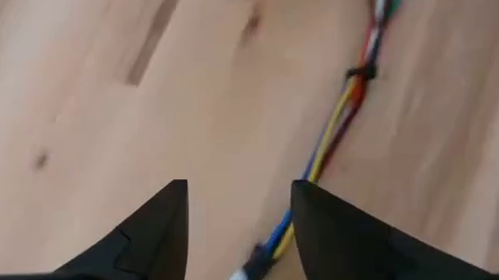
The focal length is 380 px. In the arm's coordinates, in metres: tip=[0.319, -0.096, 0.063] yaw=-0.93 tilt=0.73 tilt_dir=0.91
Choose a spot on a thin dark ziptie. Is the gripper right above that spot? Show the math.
Thin dark ziptie: at (361, 72)
Where the gripper would land: (268, 224)
Gap right in the image ≈ 0.050 m
Gap up in the image ≈ 0.070 m
Image right, in the arm's axes = (cos(yaw), sin(yaw)) = (cos(-0.93), sin(-0.93)) = (0.598, -0.802)
Image up, in the arm's axes = (-sin(yaw), cos(yaw)) = (0.802, 0.598)
Move = gap right × image right + gap up × image up = 0.050 × (0.598, -0.802) + 0.070 × (0.802, 0.598) = (0.086, 0.002) m
New position = tip + move = (0.319, -0.096) + (0.086, 0.002) = (0.405, -0.094) m
Length of the move = √(0.086² + 0.002²) = 0.086 m
Lined up (within 0.02 m)? 0.086 ≥ 0.02, so no
